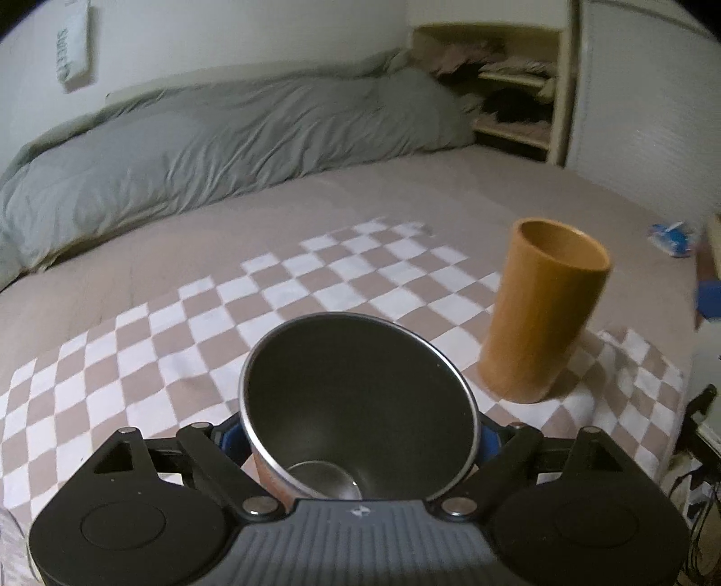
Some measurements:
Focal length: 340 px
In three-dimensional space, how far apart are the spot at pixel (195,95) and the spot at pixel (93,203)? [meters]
approximately 0.527 m
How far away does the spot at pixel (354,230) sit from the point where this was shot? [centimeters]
approximately 44.1 cm
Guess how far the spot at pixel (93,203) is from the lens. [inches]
approximately 23.3 in
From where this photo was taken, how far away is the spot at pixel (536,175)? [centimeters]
approximately 96.7 cm
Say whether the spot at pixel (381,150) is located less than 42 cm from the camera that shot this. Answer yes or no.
no
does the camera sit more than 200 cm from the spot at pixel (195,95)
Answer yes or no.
no
